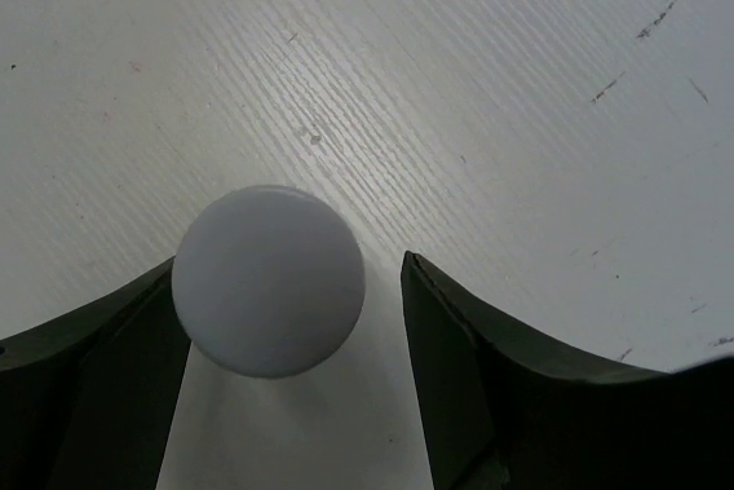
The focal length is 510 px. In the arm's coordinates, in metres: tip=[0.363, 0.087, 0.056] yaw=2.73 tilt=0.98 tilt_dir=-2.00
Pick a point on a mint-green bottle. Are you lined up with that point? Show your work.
Mint-green bottle: pixel (270, 294)
Spot straight below the gripper: (299, 265)
Error right in the picture ≈ -0.003 m
Error up in the picture ≈ -0.003 m
Picture right, in the arm's axes = (cos(yaw), sin(yaw)) = (cos(2.73), sin(2.73)) = (-0.916, 0.400)
Picture up, in the arm's axes = (-sin(yaw), cos(yaw)) = (-0.400, -0.916)
Move = error right × picture right + error up × picture up = -0.003 × (-0.916, 0.400) + (-0.003) × (-0.400, -0.916) = (0.004, 0.002) m
Target = tip + move = (0.363, 0.087) + (0.004, 0.002) = (0.367, 0.089) m
Distance to move = √(0.004² + 0.002²) = 0.004 m
Lined up (within 0.02 m)? 0.004 < 0.02, so yes
